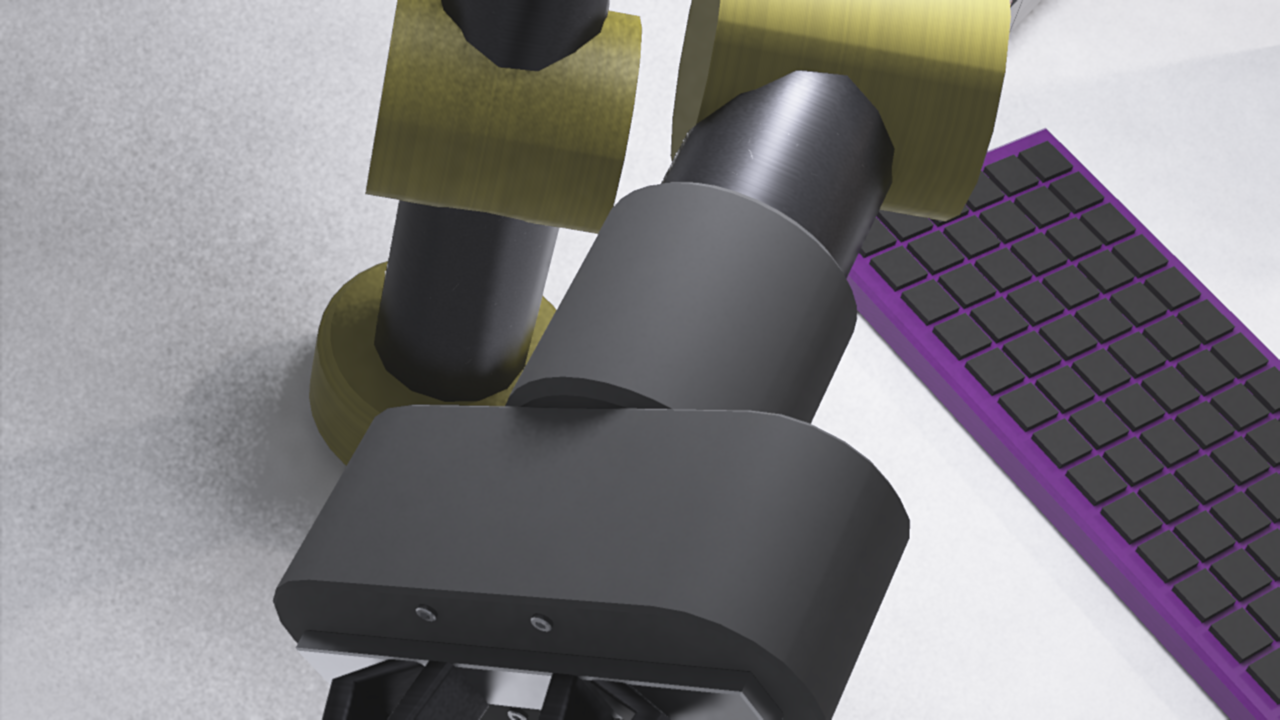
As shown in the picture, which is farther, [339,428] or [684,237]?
[339,428]

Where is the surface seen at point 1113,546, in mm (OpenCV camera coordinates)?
(167, 66, 906)

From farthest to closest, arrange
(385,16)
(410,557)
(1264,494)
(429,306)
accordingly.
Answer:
(385,16)
(1264,494)
(429,306)
(410,557)

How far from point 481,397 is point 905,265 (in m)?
0.195

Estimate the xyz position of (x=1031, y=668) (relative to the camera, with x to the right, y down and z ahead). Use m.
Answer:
(0.134, 0.106, 0.881)

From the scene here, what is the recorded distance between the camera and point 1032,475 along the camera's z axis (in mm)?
923

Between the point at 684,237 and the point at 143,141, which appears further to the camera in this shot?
the point at 143,141

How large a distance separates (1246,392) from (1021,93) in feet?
0.597

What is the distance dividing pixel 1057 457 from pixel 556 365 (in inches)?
14.61

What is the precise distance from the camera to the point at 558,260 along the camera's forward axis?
37.94 inches

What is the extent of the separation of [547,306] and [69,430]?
6.63 inches

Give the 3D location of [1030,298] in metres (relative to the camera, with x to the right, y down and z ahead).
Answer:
(0.148, -0.023, 0.976)

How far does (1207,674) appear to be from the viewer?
883 millimetres

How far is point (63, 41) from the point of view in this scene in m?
0.988

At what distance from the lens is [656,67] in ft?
3.431

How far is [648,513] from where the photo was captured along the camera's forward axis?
1.822ft

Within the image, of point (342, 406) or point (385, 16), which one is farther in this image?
point (385, 16)

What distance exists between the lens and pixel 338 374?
86.1 cm

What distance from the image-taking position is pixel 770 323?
60.2cm

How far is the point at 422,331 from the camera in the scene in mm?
840

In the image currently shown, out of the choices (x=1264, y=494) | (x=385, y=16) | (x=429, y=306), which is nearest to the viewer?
(x=429, y=306)

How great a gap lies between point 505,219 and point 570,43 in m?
0.063

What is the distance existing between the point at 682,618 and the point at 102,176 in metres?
0.478
